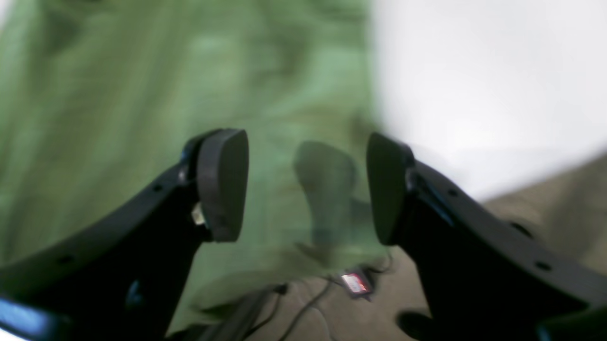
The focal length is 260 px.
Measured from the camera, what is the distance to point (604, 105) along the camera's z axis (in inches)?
4.79

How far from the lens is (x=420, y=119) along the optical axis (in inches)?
5.97

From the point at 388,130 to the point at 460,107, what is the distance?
0.04 meters

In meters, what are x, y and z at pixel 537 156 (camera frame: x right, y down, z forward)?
(0.123, -0.008, 0.136)

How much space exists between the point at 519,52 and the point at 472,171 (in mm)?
64

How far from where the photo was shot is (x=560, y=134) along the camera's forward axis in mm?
130

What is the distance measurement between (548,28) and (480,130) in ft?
0.18

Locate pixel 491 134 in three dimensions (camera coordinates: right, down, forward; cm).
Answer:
(10.2, -2.0, 14.1)

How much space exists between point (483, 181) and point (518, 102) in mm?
45

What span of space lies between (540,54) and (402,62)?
64 millimetres

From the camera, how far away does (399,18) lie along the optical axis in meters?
0.14

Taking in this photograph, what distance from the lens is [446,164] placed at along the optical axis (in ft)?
0.50

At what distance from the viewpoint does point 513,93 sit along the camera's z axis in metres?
0.13

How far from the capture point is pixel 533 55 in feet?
0.42

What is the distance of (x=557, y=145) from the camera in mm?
132

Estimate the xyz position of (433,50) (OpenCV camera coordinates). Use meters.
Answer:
(0.071, -0.066, 0.141)

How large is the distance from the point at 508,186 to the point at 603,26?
0.275ft

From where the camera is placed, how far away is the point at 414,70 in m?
0.15
